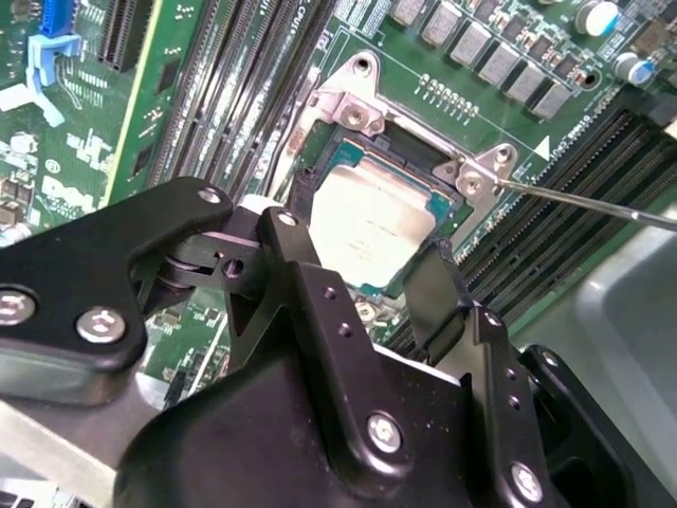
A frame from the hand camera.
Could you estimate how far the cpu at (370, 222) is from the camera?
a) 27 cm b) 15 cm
b
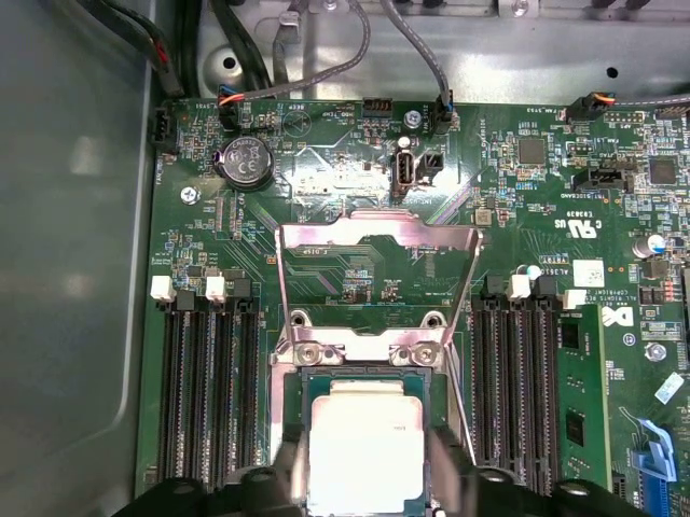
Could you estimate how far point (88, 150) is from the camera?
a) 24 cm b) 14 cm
b
